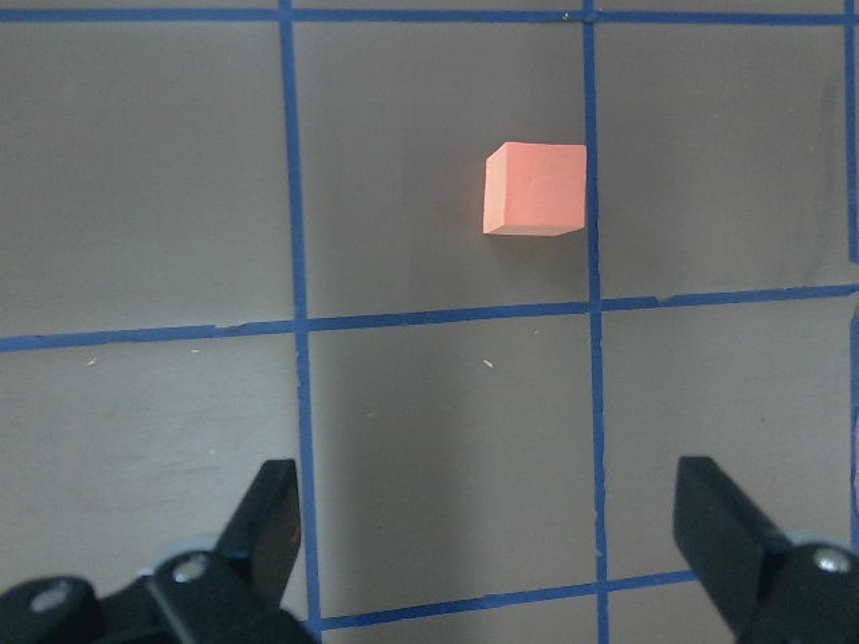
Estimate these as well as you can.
In which direction and by how much should the end effector translate sideways to align with the orange block seen at 534,180?
right 49mm
How far is the orange block seen at 534,180 beyond where the jaws currently end, along the gripper axis?
approximately 310mm
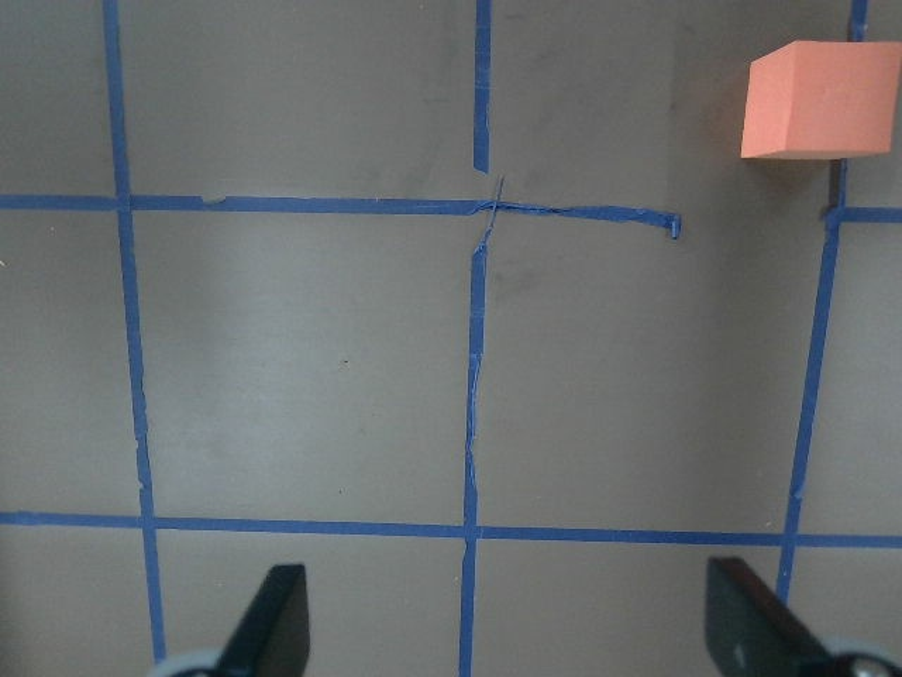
In which direction and by how much should the end effector translate sideways to align with the orange block seen at 822,98?
right 193mm
How far is the orange block seen at 822,98 beyond where the jaws currently end, along the gripper axis?
approximately 227mm
